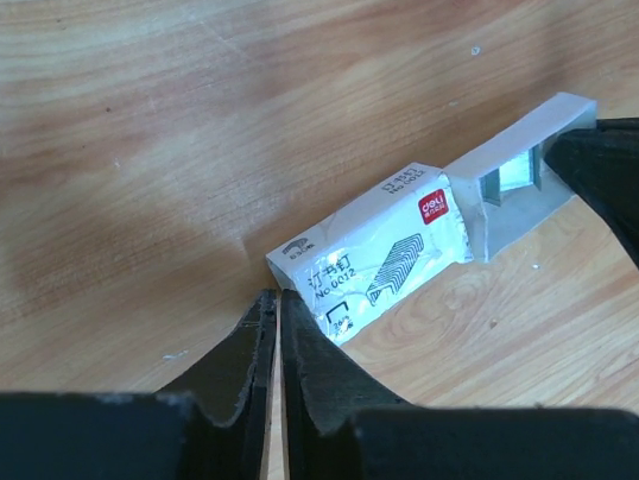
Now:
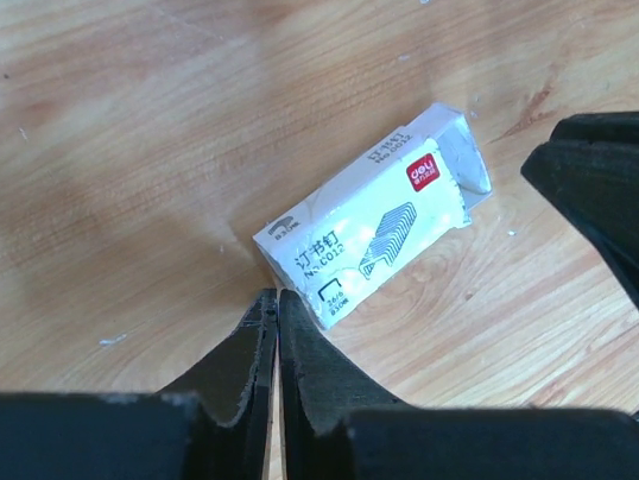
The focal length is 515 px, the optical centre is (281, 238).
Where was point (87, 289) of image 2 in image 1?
[157, 306]
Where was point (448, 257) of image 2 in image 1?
[478, 286]
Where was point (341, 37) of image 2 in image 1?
[400, 83]
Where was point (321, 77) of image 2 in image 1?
[380, 119]
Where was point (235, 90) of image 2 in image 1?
[305, 128]
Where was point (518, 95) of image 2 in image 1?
hidden
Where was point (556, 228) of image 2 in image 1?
[575, 263]
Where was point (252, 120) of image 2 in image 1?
[317, 156]
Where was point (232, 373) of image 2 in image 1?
on the gripper
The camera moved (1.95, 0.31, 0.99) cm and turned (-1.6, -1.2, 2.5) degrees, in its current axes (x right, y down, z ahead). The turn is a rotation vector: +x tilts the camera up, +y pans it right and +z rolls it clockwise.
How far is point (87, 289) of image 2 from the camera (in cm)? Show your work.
Same point in image 1: (157, 306)
Lens distortion: small
Without the rotation = (157, 306) rotated by (1.6, 1.2, -2.5) degrees = (171, 296)
Disparity in x = 171 - 87 = 84 px
Pixels from centre = 171 - 281 = -110 px
Depth = (focal length × move right - pixels from centre × move ahead) / disparity = (515 × 1.95 - (-110) × 0.99) / 84 = (1004.25 - (-108.9)) / 84 = 1113.15 / 84 = 13.3 cm
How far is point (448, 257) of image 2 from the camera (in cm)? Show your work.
Same point in image 1: (478, 286)
Lens distortion: small
Without the rotation = (478, 286) rotated by (1.6, 1.2, -2.5) degrees = (492, 263)
Disparity in x = 492 - 448 = 44 px
Pixels from centre = 492 - 281 = 211 px
Depth = (focal length × move right - pixels from centre × move ahead) / disparity = (515 × 1.95 - 211 × 0.99) / 44 = (1004.25 - 208.89) / 44 = 795.36 / 44 = 18.1 cm
